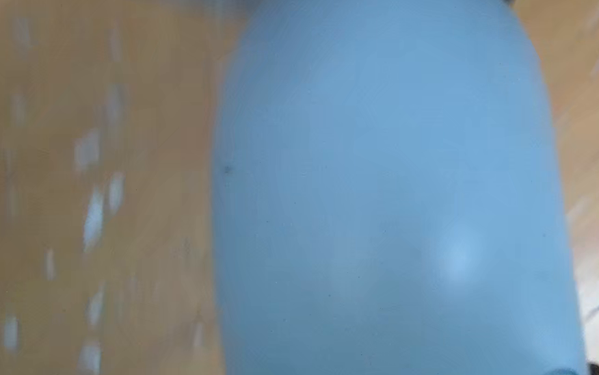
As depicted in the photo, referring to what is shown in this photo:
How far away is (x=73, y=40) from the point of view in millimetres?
155

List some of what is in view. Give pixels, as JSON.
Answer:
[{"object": "held mouse", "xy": [396, 208]}]

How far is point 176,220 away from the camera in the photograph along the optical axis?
15.5 centimetres

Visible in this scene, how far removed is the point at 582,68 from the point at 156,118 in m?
0.131

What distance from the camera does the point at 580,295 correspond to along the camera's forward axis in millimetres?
128

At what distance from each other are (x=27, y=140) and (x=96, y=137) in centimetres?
2.1

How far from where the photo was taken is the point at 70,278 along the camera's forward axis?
164 millimetres

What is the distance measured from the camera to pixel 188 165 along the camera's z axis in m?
0.152

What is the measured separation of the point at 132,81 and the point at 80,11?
26 mm

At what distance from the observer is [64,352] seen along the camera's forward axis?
167mm

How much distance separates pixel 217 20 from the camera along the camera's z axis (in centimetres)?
14.4

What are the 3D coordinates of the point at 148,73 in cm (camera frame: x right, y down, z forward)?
(-4.5, -3.3, 15.1)

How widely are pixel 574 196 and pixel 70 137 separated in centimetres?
15.5

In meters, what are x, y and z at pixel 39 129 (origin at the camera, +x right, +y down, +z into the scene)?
(-0.077, -0.018, 0.161)

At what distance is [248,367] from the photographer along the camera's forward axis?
7.8 cm
